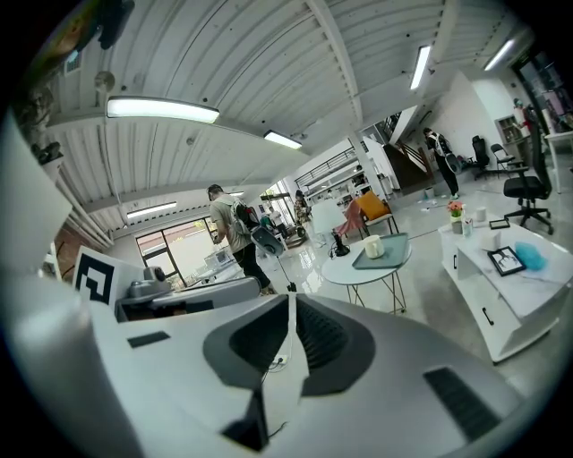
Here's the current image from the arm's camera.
What's the 3D distance the spot at x=341, y=268 to the spot at x=346, y=237? I need it in feet. No need to be exact. Number only. 9
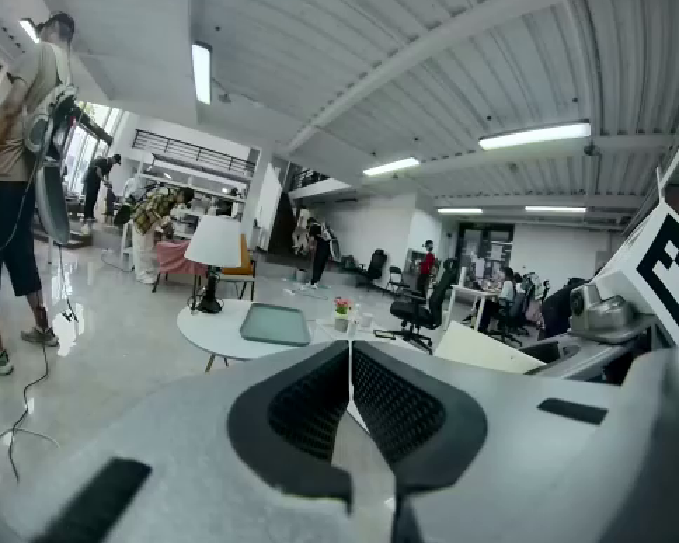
What's the 3D distance the spot at x=529, y=209 to the spot at x=190, y=271? I need it in feet. No need to be exact. Number only. 19
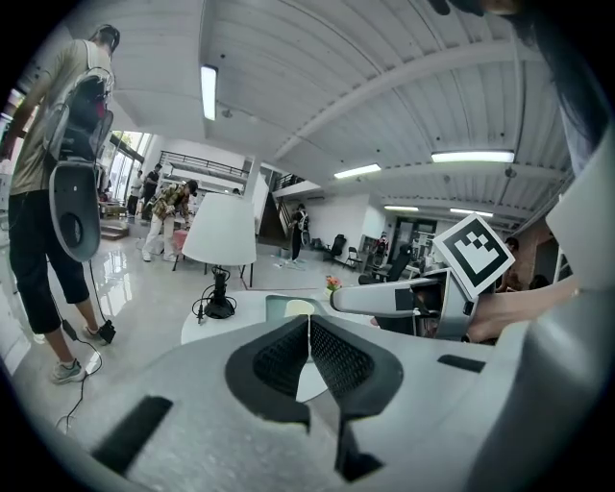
What's the 3D distance the spot at x=431, y=291 to the spot at x=282, y=159? I need it in feet. No need to be exact. Number only. 14
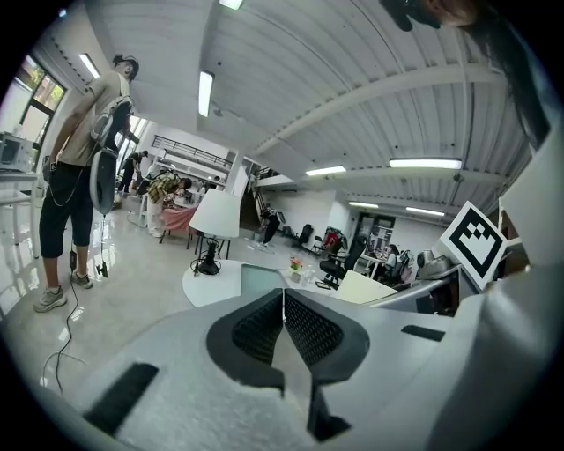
What's the 3D distance the spot at x=344, y=191 to the spot at x=297, y=115? I need it in feet. No need to be exact. Number only. 12
